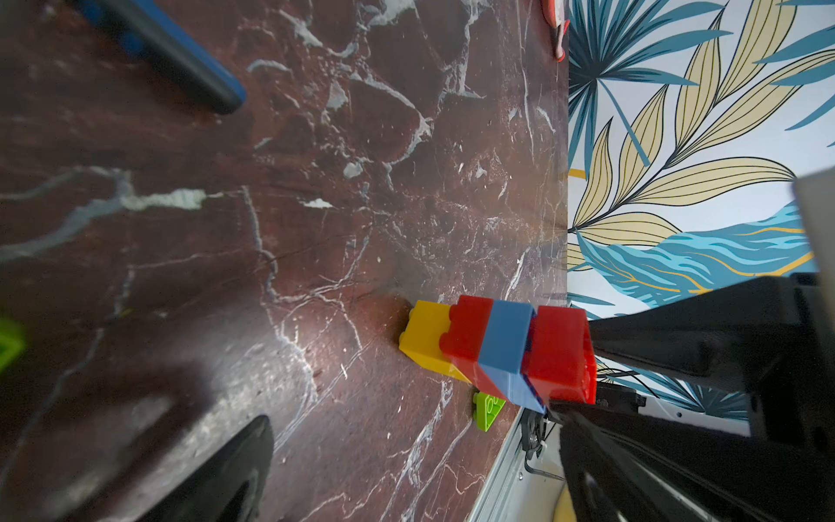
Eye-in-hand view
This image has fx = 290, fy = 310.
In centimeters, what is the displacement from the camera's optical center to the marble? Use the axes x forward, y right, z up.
(10.3, -6.9, 0.2)
